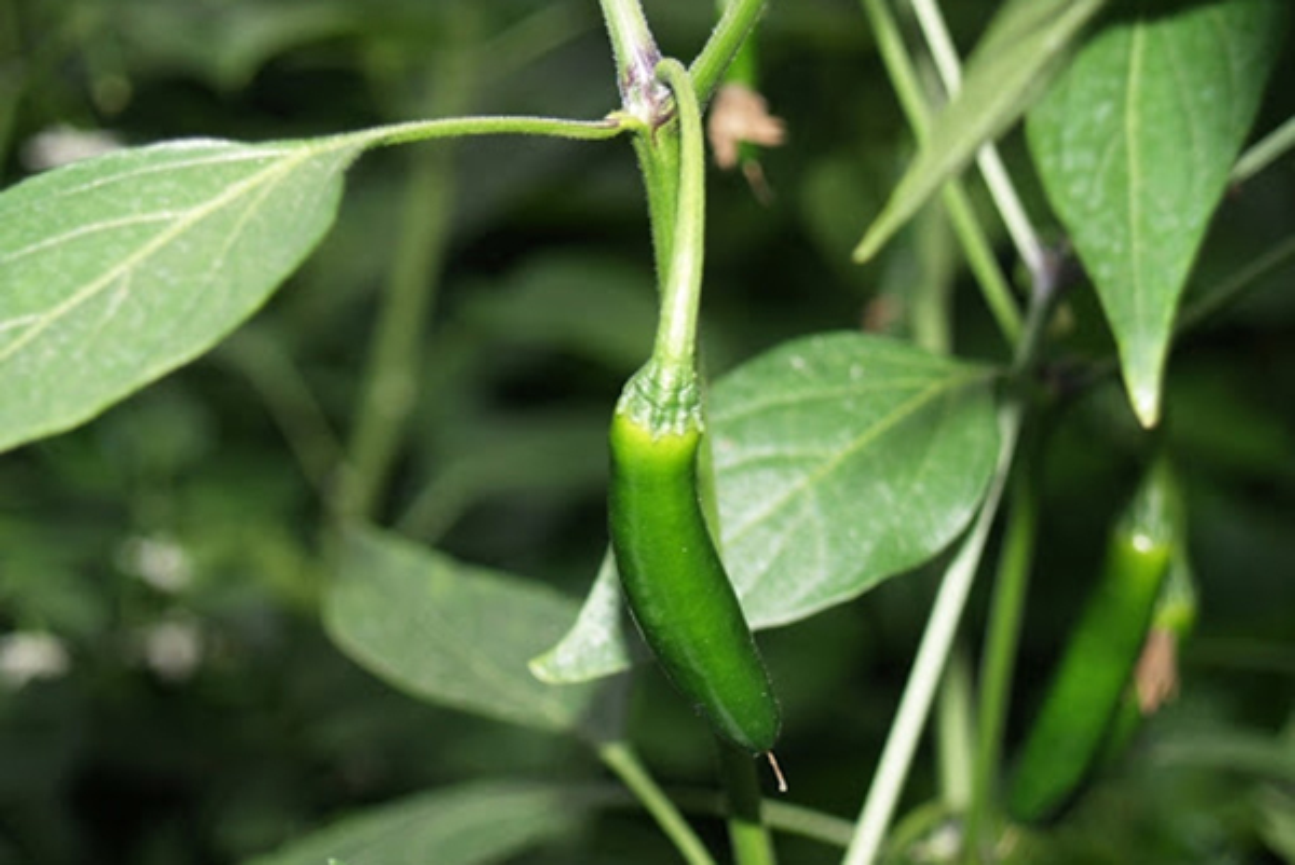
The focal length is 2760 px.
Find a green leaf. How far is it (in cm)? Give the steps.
Location: (823, 479)
Edge pixels: (547, 678), (983, 367)
Size in pixels = √((983 - 547)² + (678 - 367)²) = 536 px
Physical size ≈ 7.6 cm
Distance from the camera = focal length × physical size / size in pixels = 2760 × 7.6 / 536 = 39.1 cm
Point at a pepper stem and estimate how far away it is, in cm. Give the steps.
Location: (683, 231)
Edge pixels: (678, 369), (683, 65)
Size in pixels = √((683 - 678)² + (369 - 65)²) = 304 px
Physical size ≈ 3.4 cm
Distance from the camera = focal length × physical size / size in pixels = 2760 × 3.4 / 304 = 30.9 cm
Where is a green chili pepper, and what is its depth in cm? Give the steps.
Location: (668, 488)
Edge pixels: (661, 67), (719, 734)
Size in pixels = √((719 - 661)² + (734 - 67)²) = 670 px
Physical size ≈ 7.6 cm
Distance from the camera = focal length × physical size / size in pixels = 2760 × 7.6 / 670 = 31.3 cm
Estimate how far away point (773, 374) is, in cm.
40.2
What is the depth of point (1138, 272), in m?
0.35
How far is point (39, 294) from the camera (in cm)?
31.9
